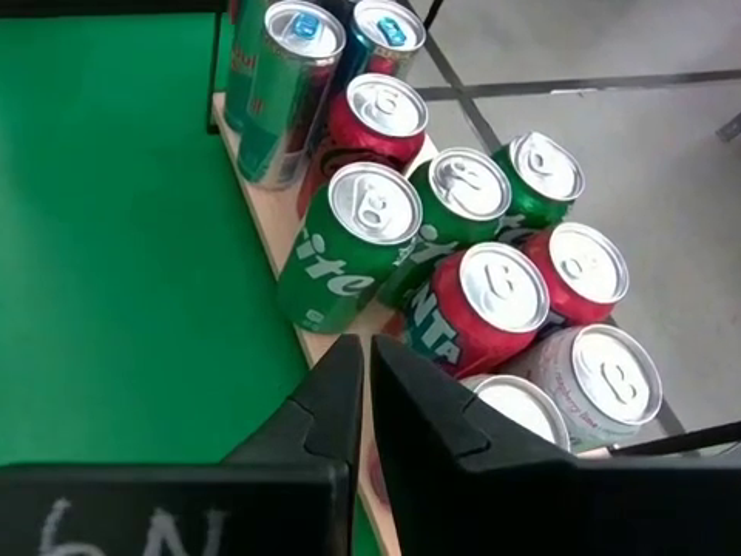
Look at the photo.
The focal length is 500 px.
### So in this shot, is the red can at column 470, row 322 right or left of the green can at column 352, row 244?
right

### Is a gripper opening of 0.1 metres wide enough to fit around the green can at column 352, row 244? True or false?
true

